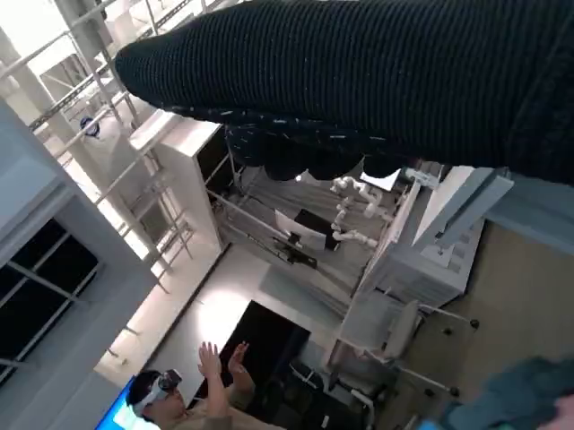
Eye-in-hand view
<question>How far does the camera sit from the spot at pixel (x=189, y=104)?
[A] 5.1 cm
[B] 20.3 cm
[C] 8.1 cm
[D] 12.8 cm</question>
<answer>[C] 8.1 cm</answer>
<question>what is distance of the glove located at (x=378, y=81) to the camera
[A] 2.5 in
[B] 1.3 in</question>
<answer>[A] 2.5 in</answer>
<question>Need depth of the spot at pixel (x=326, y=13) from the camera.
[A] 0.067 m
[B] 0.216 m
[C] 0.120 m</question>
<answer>[A] 0.067 m</answer>
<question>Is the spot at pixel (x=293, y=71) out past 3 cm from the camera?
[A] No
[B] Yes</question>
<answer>[B] Yes</answer>
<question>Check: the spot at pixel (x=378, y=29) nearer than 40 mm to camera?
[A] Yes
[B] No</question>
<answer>[B] No</answer>
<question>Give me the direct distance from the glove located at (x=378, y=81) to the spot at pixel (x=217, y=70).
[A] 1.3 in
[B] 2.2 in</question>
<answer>[A] 1.3 in</answer>
